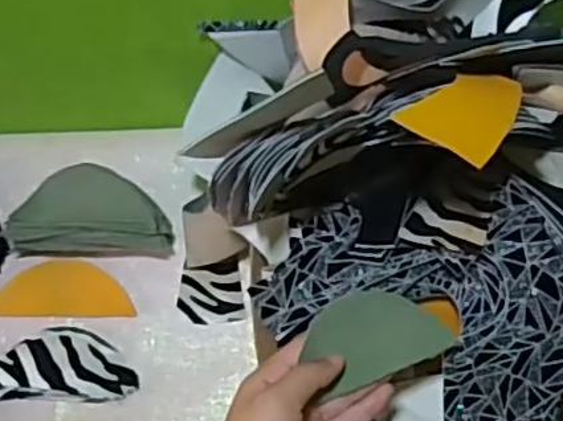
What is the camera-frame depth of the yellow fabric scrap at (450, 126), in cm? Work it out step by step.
Edges: (394, 112), (489, 162)
True size across the line of sight ≈ 5.7 cm
Size in the image = √((489 − 394)² + (162 − 112)²) = 107 px
Focal length ≈ 770 px
Distance from the camera = focal length × true size ÷ size in the image = 770 × 5.7 ÷ 107 = 41.0 cm
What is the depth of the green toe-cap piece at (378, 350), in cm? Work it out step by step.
Edges: (304, 363), (433, 305)
True size across the line of sight ≈ 8.0 cm
Size in the image = √((433 − 304)² + (363 − 305)²) = 141 px
Distance from the camera = focal length × true size ÷ size in the image = 770 × 8.0 ÷ 141 = 43.7 cm
